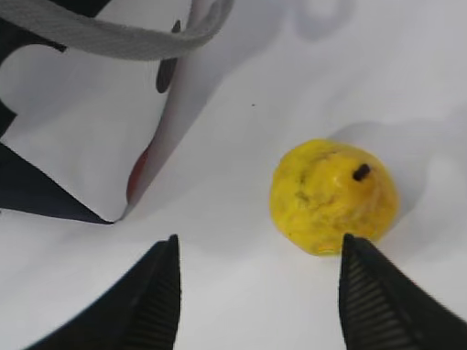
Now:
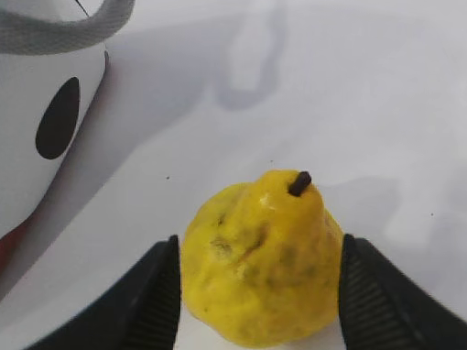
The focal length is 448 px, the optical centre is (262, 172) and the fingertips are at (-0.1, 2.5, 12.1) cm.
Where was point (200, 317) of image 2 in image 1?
[286, 237]
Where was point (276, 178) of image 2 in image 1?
[345, 166]
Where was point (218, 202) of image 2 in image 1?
[299, 159]
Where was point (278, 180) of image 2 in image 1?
[347, 167]
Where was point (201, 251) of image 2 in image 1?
[287, 197]
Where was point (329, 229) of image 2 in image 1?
[380, 191]
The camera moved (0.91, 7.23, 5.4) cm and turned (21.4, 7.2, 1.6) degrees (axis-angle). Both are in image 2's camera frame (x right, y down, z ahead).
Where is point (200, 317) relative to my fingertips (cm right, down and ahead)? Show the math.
In image 1: (286, 237)
Lens distortion: small
Without the rotation = (286, 237) rotated by (-21.4, -7.2, -1.6) degrees = (233, 427)
Disparity in y = 427 - 317 = 110 px
Pixels from centre = 427 - 172 = 255 px
Depth = (focal length × move down - pixels from centre × move ahead) / disparity = (448 × 7.23 - 255 × 5.4) / 110 = (3239.04 - 1377) / 110 = 1862.04 / 110 = 16.9 cm
Right of the camera = (x - centre x) × depth / focal length = (200 - 262) × 16.9 / 448 = -2.3 cm
Down from the camera = (y - centre y) × depth / focal length = (317 - 172) × 16.9 / 448 = 5.5 cm
Offset = (right, down, depth) - fingertips = (-2.3, 5.5, 16.9) - (-0.1, 2.5, 12.1) = (-2.2, 3.0, 4.8) cm
Between the fingers? no
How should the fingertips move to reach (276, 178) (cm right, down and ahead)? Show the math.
In image 1: (345, 166)
Lens distortion: small
Without the rotation = (345, 166) rotated by (-21.4, -7.2, -1.6) degrees = (293, 338)
Disparity in y = 338 - 178 = 160 px
Pixels from centre = 338 - 172 = 166 px
Depth = (focal length × move down - pixels from centre × move ahead) / disparity = (448 × 7.23 - 166 × 5.4) / 160 = (3239.04 - 896.4) / 160 = 2342.64 / 160 = 14.6 cm
Right of the camera = (x - centre x) × depth / focal length = (276 - 262) × 14.6 / 448 = 0.5 cm
Down from the camera = (y - centre y) × depth / focal length = (178 - 172) × 14.6 / 448 = 0.2 cm
Offset = (right, down, depth) - fingertips = (0.5, 0.2, 14.6) - (-0.1, 2.5, 12.1) = (0.6, -2.3, 2.5) cm
Between the fingers? no
